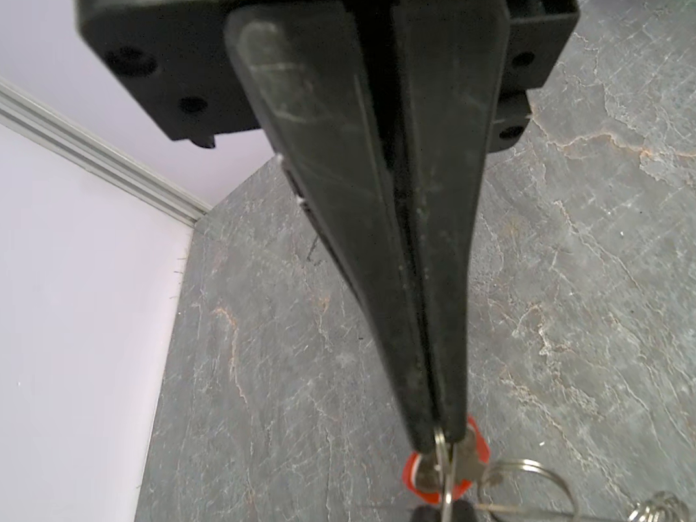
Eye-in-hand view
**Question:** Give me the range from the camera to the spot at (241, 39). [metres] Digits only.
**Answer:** 0.078

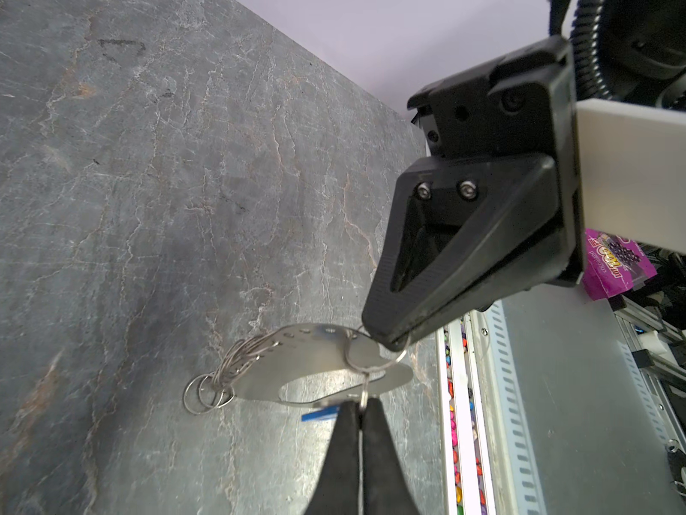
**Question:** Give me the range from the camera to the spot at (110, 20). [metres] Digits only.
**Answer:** 0.317

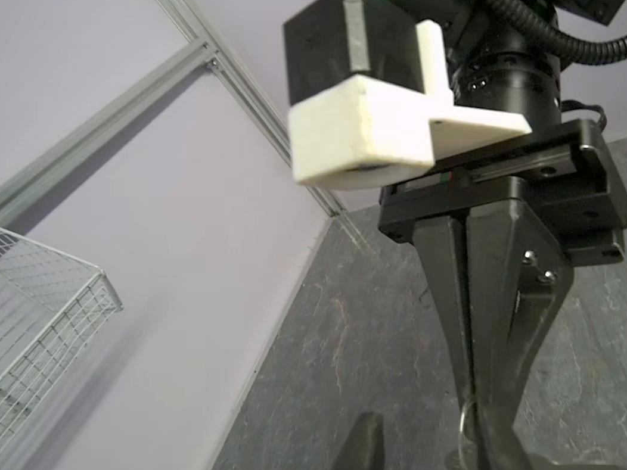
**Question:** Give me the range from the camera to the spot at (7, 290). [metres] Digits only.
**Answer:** 0.548

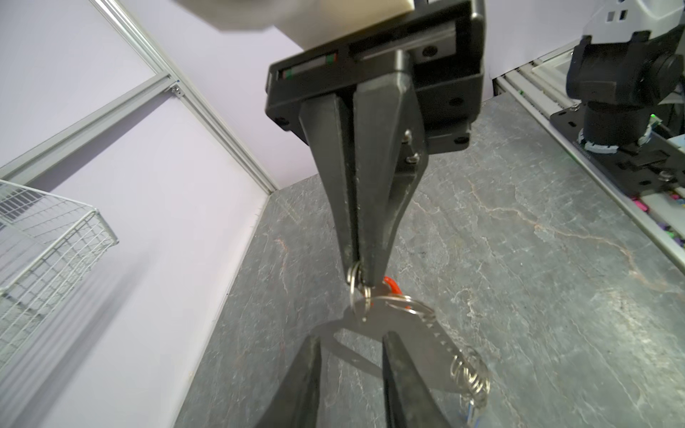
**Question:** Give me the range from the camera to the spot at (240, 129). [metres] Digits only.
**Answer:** 0.726

